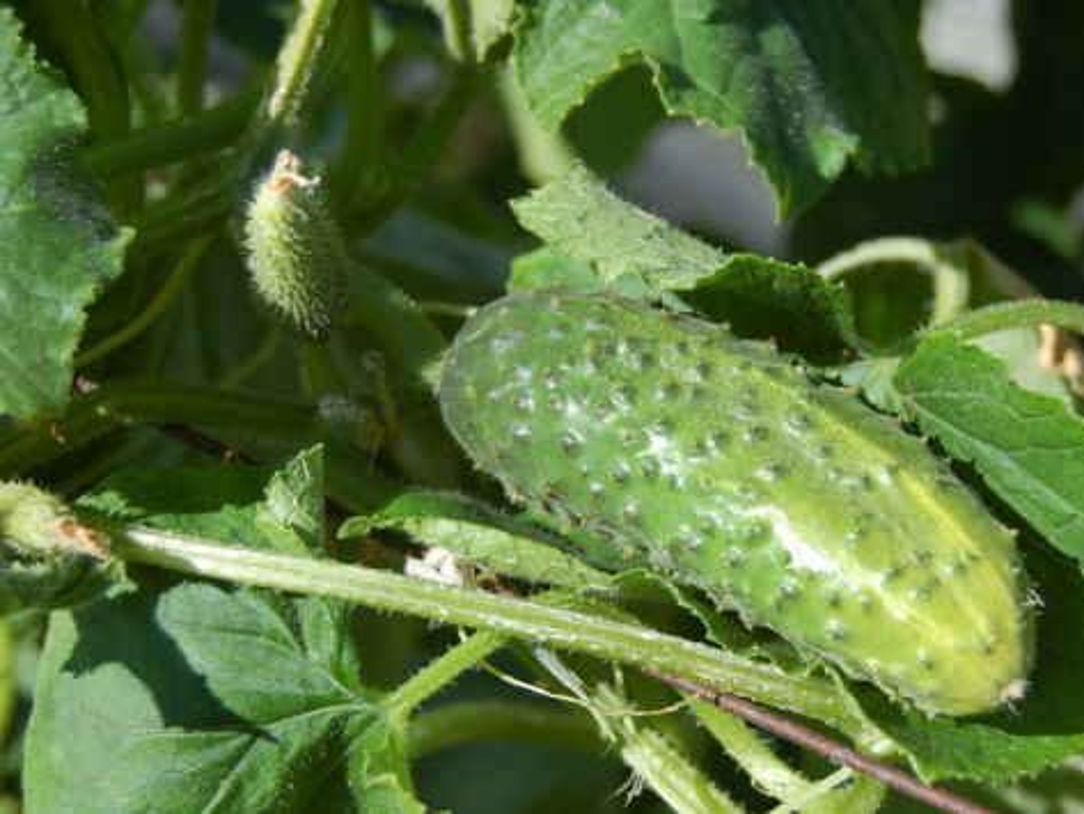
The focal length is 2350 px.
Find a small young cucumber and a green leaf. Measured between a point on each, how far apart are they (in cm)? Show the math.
Small young cucumber: pixel (748, 487), depth ≈ 35.8 cm
Green leaf: pixel (1059, 489), depth ≈ 37.3 cm
Gap across the image ≈ 5.0 cm
Depth gap = 37.3 - 35.8 = 1.5 cm
Distance = √(gap across the image² + depth gap²) = √(5.0² + 1.5²) = 5.2 cm
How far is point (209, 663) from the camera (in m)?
0.375
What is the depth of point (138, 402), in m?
0.411
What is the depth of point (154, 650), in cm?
37.6
